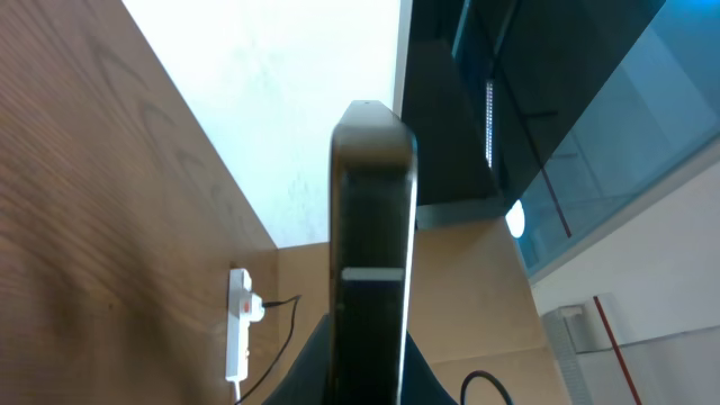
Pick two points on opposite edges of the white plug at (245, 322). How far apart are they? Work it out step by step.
Physical size: about 20.2 cm
Edge pixels: (243, 379), (247, 270)
Size in pixels = sqrt((247 - 243)^2 + (379 - 270)^2) = 109 px
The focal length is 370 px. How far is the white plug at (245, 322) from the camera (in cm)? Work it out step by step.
Depth = focal length * physical size / size in pixels = 370 * 20.2 / 109 = 68.6 cm
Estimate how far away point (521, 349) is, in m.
1.032
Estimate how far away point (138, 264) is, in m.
0.423
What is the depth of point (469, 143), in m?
0.961
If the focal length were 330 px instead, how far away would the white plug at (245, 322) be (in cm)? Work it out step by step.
Depth = focal length * physical size / size in pixels = 330 * 20.2 / 109 = 61.2 cm
